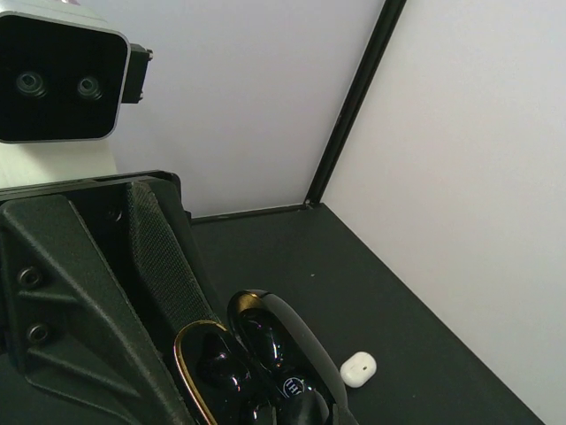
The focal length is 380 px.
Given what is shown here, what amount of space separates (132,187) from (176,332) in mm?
59

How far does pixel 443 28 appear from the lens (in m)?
0.698

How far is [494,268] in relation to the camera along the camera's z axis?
66.6cm

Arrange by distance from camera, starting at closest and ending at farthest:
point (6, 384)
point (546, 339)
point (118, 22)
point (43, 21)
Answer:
point (43, 21) < point (6, 384) < point (118, 22) < point (546, 339)

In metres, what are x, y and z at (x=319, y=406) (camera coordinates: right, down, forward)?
(0.010, 0.054, 0.106)

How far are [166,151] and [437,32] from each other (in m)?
0.554

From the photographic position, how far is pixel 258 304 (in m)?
0.130

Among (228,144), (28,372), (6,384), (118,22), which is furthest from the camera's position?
(228,144)

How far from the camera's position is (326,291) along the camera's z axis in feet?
2.346

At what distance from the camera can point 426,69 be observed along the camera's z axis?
734mm

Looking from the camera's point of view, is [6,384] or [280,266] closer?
[6,384]

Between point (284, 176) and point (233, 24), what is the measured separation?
380mm

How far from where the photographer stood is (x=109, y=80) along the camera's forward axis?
13.5 centimetres

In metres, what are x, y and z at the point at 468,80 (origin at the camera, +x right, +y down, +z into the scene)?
(0.331, -0.236, 0.669)

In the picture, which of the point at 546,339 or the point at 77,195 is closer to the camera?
the point at 77,195

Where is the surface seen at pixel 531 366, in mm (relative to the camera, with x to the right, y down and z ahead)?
(425, 263, 634)

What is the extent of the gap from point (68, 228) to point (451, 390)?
0.657 m

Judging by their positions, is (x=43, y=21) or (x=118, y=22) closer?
(x=43, y=21)

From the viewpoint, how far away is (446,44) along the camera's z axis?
698mm

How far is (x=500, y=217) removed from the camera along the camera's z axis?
647 millimetres

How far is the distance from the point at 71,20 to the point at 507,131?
0.676 meters

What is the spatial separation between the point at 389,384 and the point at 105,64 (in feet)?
1.959

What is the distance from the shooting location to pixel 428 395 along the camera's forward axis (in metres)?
0.589
